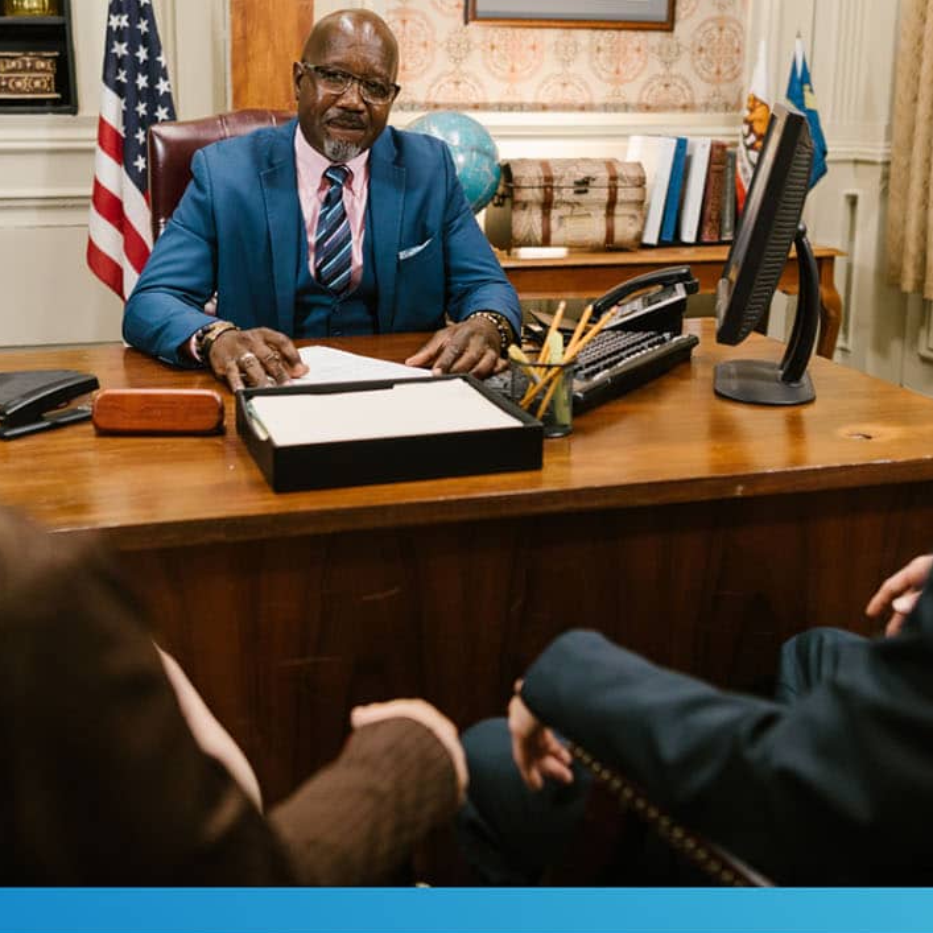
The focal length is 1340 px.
Quick sanity check: the computer monitor seen at (x=767, y=264) more than 3 ft out from the camera?
Options: Yes | No
Answer: Yes
am i right that point (x=392, y=79) is further from camera than the monitor stand seen at (x=793, y=355)
Options: Yes | No
Answer: Yes
how far away is the monitor stand seen at (x=793, y=355) from the white paper seen at (x=378, y=412)
Options: 3 ft | 2 ft
Answer: 2 ft
Looking at this photo, is the keyboard seen at (x=612, y=366) farther from the camera than the white paper seen at (x=378, y=412)?
Options: No | Yes
Answer: Yes
is point (x=416, y=244) further away than 4 ft from cam
Options: Yes | No
Answer: Yes
How far off is point (x=888, y=176) from whoever took this picture?
Options: 11 ft | 7 ft | 16 ft | 5 ft
Answer: 5 ft
Point (x=280, y=544) is how far from the camera?
Options: 2 ft | 4 ft
Answer: 4 ft
